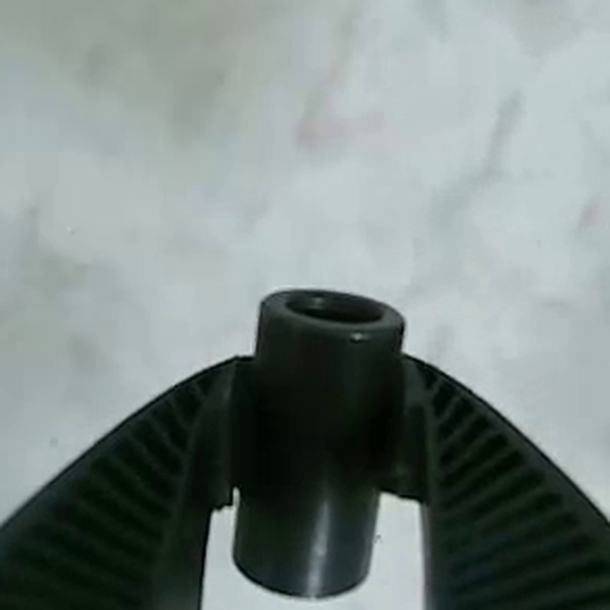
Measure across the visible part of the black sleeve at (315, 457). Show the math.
True size ≈ 4.3 cm
Edge pixels: (306, 598), (327, 291)
Size in pixels = sqrt((327 - 306)^2 + (598 - 291)^2) = 308 px
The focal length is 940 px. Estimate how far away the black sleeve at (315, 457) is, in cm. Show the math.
Depth = focal length * true size / size in pixels = 940 * 4.3 / 308 = 13.1 cm
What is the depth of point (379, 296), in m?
0.186
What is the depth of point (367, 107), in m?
0.179
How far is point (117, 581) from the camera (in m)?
0.090
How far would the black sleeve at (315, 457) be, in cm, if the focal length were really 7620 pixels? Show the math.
Depth = focal length * true size / size in pixels = 7620 * 4.3 / 308 = 106.4 cm
